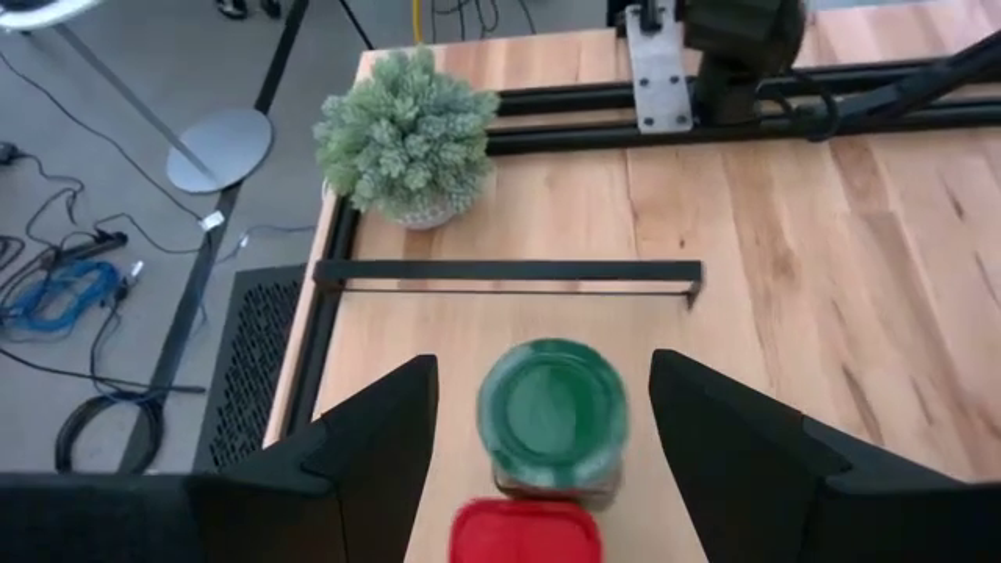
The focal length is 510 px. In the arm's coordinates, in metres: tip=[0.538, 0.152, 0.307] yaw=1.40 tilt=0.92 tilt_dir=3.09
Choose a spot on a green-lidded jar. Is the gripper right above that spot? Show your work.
Green-lidded jar: pixel (551, 407)
Spot straight below the gripper: (562, 429)
Offset right in the image: about -0.002 m
Offset up in the image: about 0.007 m
Image right, in the arm's axes = (cos(yaw), sin(yaw)) = (cos(1.40), sin(1.40)) = (0.170, 0.985)
Image up, in the arm's axes = (-sin(yaw), cos(yaw)) = (-0.985, 0.170)
Move = offset right * image right + offset up * image up = -0.002 * (0.170, 0.985) + 0.007 * (-0.985, 0.170) = (-0.007, -0.001) m
Target = tip + move = (0.538, 0.152) + (-0.007, -0.001) = (0.531, 0.151) m
Length of the move = sqrt((-0.007)^2 + (-0.001)^2) = 0.007 m
Lined up (within 0.02 m)? 0.007 < 0.02, so yes
